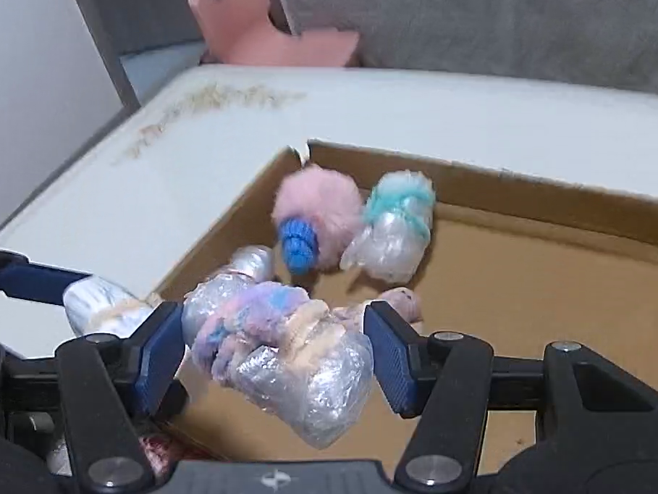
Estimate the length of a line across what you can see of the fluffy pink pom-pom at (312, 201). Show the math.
Actual size ≈ 6.1 cm
Edges: (288, 177), (352, 239)
Apparent size = √((352 − 288)² + (239 − 177)²) = 89 px
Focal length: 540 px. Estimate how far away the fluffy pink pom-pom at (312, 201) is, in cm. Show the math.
Distance = focal length × actual size ÷ apparent size = 540 × 6.1 ÷ 89 = 37.0 cm
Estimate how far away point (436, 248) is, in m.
0.34
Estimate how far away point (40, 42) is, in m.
1.38
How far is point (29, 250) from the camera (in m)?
0.49
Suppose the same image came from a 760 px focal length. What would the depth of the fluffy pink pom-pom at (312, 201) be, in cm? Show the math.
Distance = focal length × actual size ÷ apparent size = 760 × 6.1 ÷ 89 = 52.1 cm
